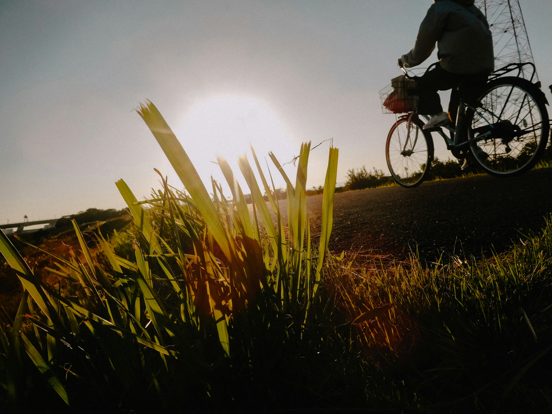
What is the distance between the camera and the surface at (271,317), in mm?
~729 millimeters.

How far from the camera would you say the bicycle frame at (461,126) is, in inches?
~91.3 inches.

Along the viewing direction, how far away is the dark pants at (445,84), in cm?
~251.9 centimeters.

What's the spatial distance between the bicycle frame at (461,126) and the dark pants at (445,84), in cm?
~42.5 centimeters.

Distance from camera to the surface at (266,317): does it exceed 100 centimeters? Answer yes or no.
No.

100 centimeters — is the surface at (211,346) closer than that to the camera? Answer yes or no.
Yes.

